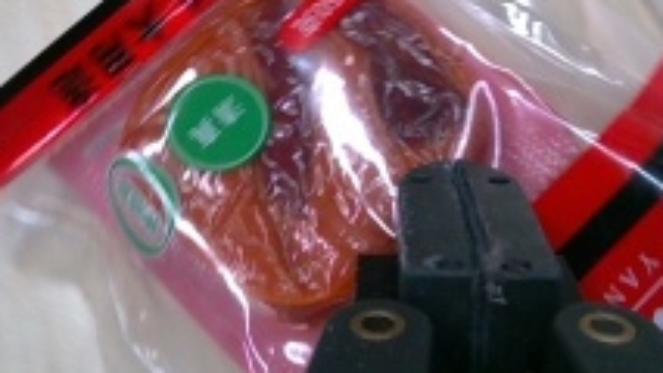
Operator: what's the real distance the spot at <70, 150> to the spot at <399, 352>
A rough figure will do.
Robot: Going straight from the spot at <70, 150> to the spot at <399, 352> covers 76 mm.
Operator: How far does the camera sit from the spot at <104, 359>? A rough figure will do.
Robot: The spot at <104, 359> has a depth from the camera of 116 mm.
Operator: Tell me the distance from the camera to the spot at <399, 352>. A rough figure will do.
Robot: In camera coordinates, the spot at <399, 352> has a depth of 65 mm.
Operator: Along the viewing direction, how far away is the spot at <144, 256>? A rough figure will do.
Robot: Along the camera's viewing axis, the spot at <144, 256> is 107 mm out.
Operator: Relative to the camera, is the spot at <122, 312> farther off than the spot at <452, 337>?
Robot: Yes
Operator: Seen from the camera, which is farther off, the spot at <440, 206> or the spot at <70, 150>?
Robot: Of the spot at <440, 206> and the spot at <70, 150>, the more remote from the camera is the spot at <70, 150>.
Operator: The spot at <440, 206> is how far from the spot at <122, 312>? A rough figure will do.
Robot: The segment joining the spot at <122, 312> and the spot at <440, 206> has a length of 54 mm.
Operator: Work out how far the spot at <144, 256> is from the spot at <452, 337>. A rough figure will do.
Robot: The real-world distance between the spot at <144, 256> and the spot at <452, 337> is approximately 53 mm.
